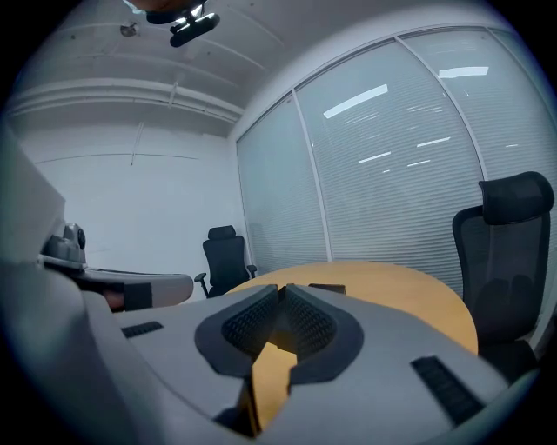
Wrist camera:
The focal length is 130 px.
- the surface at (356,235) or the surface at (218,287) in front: the surface at (356,235)
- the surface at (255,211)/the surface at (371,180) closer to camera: the surface at (371,180)
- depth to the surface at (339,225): 2.8 feet
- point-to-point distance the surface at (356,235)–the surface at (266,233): 2.9 feet
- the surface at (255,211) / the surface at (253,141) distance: 2.8 feet
